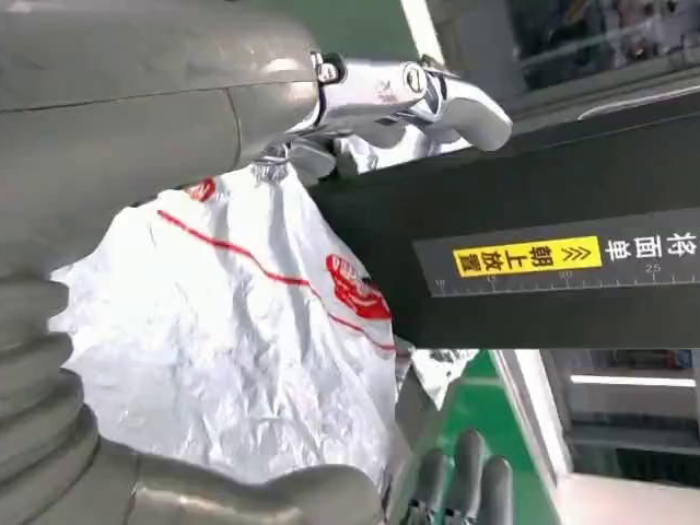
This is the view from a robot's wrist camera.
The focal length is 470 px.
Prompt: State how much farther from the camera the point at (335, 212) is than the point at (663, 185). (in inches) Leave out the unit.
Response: 4.8

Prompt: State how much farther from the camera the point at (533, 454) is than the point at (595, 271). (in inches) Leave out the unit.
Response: 33.1

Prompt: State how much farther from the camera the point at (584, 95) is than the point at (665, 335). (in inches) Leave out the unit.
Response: 83.6

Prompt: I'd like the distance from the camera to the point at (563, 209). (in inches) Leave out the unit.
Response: 10.2

